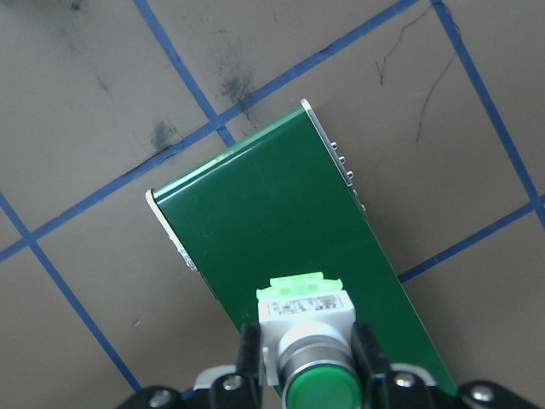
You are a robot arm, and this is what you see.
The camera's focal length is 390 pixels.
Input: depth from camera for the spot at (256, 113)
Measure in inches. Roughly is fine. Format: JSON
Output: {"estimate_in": 16}
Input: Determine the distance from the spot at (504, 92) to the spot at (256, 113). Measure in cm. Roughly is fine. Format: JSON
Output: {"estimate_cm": 25}
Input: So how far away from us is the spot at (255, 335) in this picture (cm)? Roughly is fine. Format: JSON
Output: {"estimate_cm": 15}
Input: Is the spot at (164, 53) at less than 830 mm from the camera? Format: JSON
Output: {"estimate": true}
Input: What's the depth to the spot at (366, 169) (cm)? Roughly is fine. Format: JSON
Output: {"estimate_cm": 40}
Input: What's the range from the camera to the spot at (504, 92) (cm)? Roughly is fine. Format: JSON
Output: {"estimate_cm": 39}
